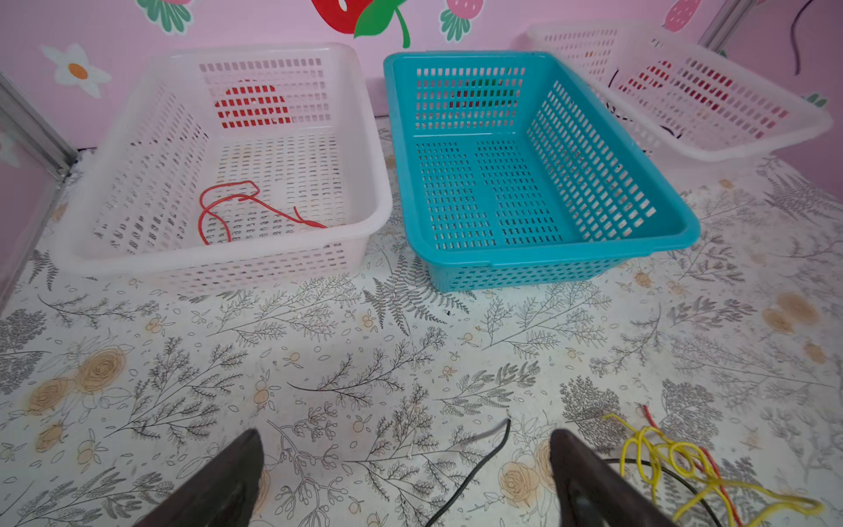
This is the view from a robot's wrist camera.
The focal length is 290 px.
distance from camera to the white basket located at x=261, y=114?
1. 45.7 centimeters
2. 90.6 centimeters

1

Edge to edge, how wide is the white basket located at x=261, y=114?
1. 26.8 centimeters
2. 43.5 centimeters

1

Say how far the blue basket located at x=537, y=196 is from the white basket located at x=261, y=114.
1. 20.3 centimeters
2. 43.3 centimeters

2

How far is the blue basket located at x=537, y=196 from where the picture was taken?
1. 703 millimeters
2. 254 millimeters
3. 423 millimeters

3

